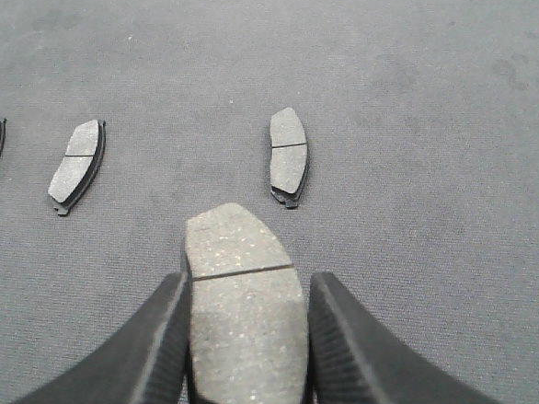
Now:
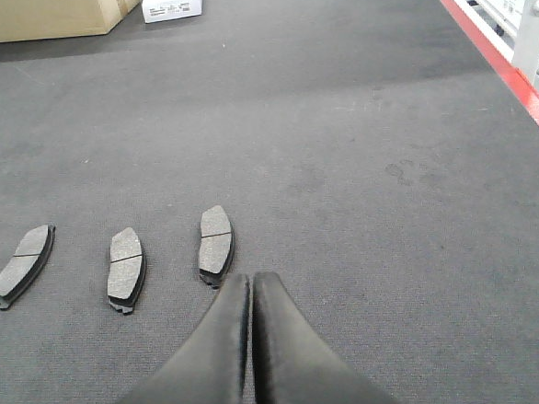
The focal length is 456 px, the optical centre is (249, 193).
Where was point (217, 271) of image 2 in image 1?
[292, 191]
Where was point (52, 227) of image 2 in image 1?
[102, 122]
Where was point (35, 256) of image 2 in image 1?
[88, 157]
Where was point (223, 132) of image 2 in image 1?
[288, 4]
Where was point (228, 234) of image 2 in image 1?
[303, 145]
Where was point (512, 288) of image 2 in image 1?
out of view
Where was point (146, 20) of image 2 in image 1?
out of view
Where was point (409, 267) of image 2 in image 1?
[518, 197]
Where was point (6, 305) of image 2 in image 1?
[65, 211]
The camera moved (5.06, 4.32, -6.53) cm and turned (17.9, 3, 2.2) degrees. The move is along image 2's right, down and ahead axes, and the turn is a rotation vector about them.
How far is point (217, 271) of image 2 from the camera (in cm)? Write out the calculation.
Match in image 1: (292, 191)
Lens distortion: small
With the camera's turn undone = (292, 191) rotated by (-17.9, -3, -2.2) degrees = (272, 337)
Shift in y = 337 − 271 = 66 px
Pixels from centre = 337 − 193 = 144 px
Depth = (focal length × move down − pixels from centre × move ahead) / shift = (456 × 4.32 − 144 × (-6.53)) / 66 = (1969.92 − (-940.32)) / 66 = 2910.24 / 66 = 44.1 cm
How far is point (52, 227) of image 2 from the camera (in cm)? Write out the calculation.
Match in image 1: (102, 122)
Lens distortion: small
With the camera's turn undone = (102, 122) rotated by (-17.9, -3, -2.2) degrees = (75, 272)
Shift in y = 272 − 227 = 45 px
Pixels from centre = 272 − 193 = 79 px
Depth = (focal length × move down − pixels from centre × move ahead) / shift = (456 × 4.32 − 79 × (-6.53)) / 45 = (1969.92 − (-515.87)) / 45 = 2485.79 / 45 = 55.2 cm
